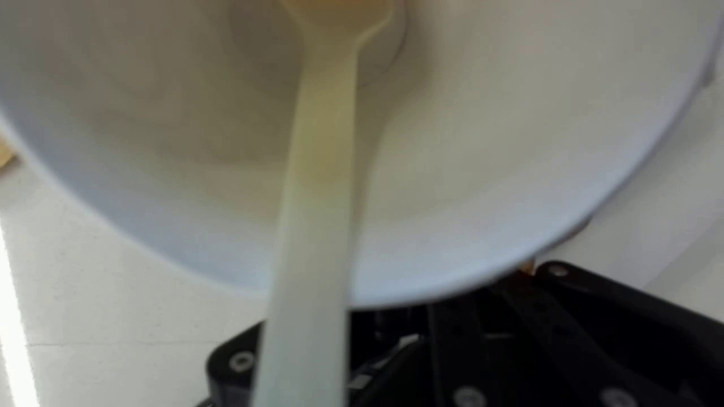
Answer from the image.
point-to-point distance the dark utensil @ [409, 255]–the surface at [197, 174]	dark utensil not found
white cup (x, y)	[452, 242]
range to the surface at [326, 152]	2.8 inches
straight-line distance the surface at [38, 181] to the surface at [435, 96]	5.7 inches
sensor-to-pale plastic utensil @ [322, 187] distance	2.6 inches
